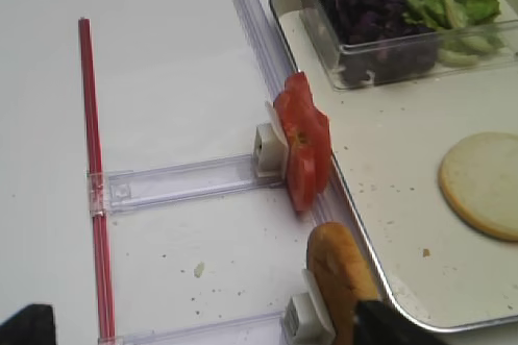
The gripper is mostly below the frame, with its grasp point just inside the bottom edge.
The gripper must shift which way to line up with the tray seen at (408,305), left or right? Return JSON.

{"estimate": "right"}

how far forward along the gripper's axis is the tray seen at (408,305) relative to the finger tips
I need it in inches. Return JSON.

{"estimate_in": 7.7}

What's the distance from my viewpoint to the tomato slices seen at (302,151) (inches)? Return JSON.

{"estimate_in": 13.9}

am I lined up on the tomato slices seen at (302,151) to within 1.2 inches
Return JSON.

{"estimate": false}

